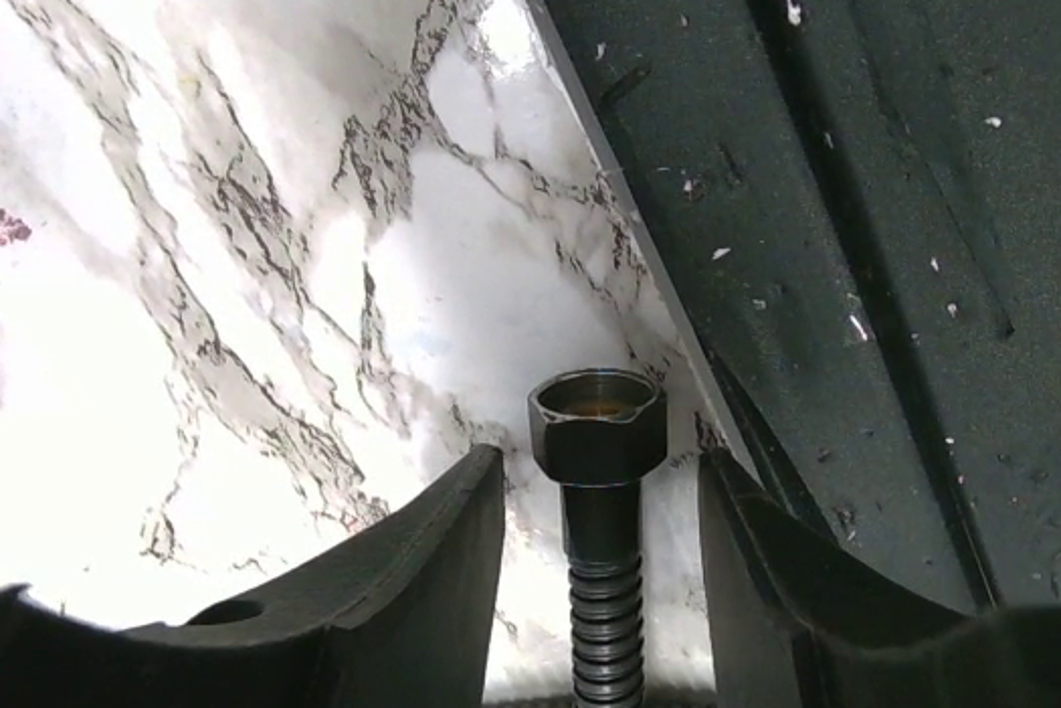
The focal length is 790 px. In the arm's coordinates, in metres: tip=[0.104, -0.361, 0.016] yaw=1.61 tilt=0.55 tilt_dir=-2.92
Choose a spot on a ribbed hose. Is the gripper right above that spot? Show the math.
Ribbed hose: pixel (605, 591)
Spot straight below the gripper: (602, 467)
Gap right in the image ≈ 0.001 m
Gap up in the image ≈ -0.020 m
Image right, in the arm's axes = (cos(yaw), sin(yaw)) = (cos(1.61), sin(1.61)) = (-0.039, 0.999)
Image up, in the arm's axes = (-sin(yaw), cos(yaw)) = (-0.999, -0.039)
Move = gap right * image right + gap up * image up = 0.001 * (-0.039, 0.999) + (-0.020) * (-0.999, -0.039) = (0.020, 0.002) m
New position = tip + move = (0.104, -0.361) + (0.020, 0.002) = (0.124, -0.359) m
Distance to move = sqrt(0.020^2 + 0.002^2) = 0.02010 m
Lined up (within 0.02 m)? 0.02010 >= 0.02, so no
